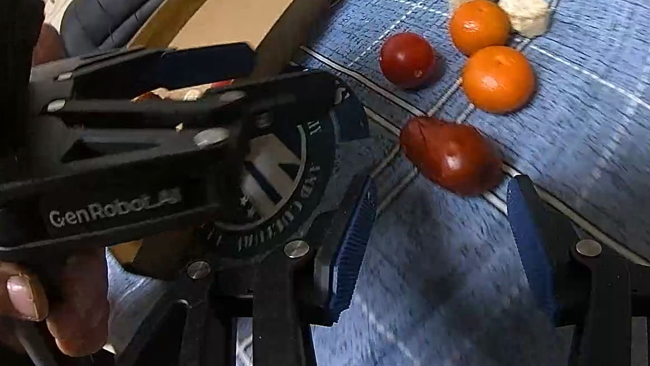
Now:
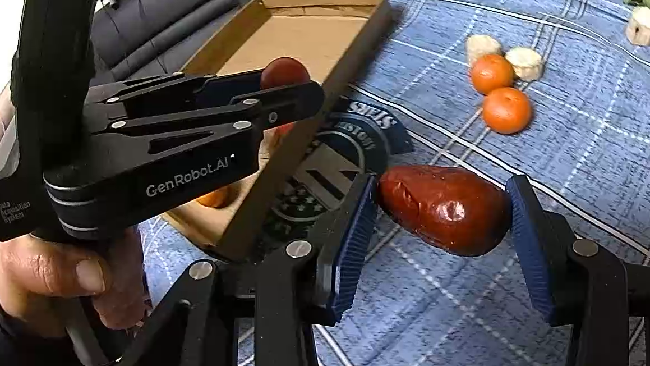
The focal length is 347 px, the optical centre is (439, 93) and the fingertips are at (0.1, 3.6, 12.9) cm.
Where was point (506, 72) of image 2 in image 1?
[498, 23]
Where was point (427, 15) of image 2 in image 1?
out of view
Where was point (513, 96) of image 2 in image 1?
[507, 59]
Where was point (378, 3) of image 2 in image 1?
out of view
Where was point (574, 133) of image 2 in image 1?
[594, 113]
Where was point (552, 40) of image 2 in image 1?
out of view
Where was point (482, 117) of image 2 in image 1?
[463, 88]
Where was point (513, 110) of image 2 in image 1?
[507, 78]
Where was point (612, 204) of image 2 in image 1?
[647, 223]
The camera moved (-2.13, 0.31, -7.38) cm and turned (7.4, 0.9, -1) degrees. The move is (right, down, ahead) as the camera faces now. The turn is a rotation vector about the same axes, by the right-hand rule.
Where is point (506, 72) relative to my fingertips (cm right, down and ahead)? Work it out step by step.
In image 1: (498, 23)
Lens distortion: small
Without the rotation = (498, 23) rotated by (-7.4, -0.9, 1) degrees = (492, 70)
Disparity in x = 492 - 506 = -14 px
Pixels from centre = 492 - 439 = 53 px
Depth = (focal length × move right - pixels from centre × move ahead) / disparity = (347 × (-2.13) - 53 × (-7.38)) / (-14) = (-739.11 - (-391.14)) / (-14) = -347.97 / (-14) = 24.9 cm
Right of the camera = (x - centre x) × depth / focal length = (506 - 439) × 24.9 / 347 = 4.8 cm
Down from the camera = (y - centre y) × depth / focal length = (72 - 93) × 24.9 / 347 = -1.5 cm
Offset = (right, down, depth) - fingertips = (4.8, -1.5, 24.9) - (0.1, 3.6, 12.9) = (4.7, -5.1, 12.0) cm
Between the fingers? no
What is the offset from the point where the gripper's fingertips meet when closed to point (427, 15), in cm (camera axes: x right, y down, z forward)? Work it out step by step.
In image 1: out of view, so can't triangulate
Estimated depth ≈ 36.8 cm
Right of the camera = (x - centre x) × depth / focal length = (427 - 439) × 36.8 / 347 = -1.3 cm
Down from the camera = (y - centre y) × depth / focal length = (15 - 93) × 36.8 / 347 = -8.3 cm
Offset = (right, down, depth) - fingertips = (-1.3, -8.3, 36.8) - (0.1, 3.6, 12.9) = (-1.4, -11.9, 23.9) cm
Between the fingers? no
